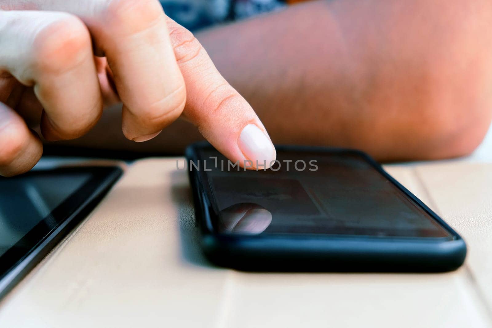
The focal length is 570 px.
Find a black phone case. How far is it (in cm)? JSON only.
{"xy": [319, 245], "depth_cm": 15.7}
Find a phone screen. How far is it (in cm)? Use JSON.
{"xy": [313, 198], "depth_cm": 19.0}
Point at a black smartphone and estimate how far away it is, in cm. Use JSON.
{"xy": [316, 216], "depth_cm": 17.4}
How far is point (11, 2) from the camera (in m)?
0.20
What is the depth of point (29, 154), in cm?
19.2
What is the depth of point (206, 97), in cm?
20.1
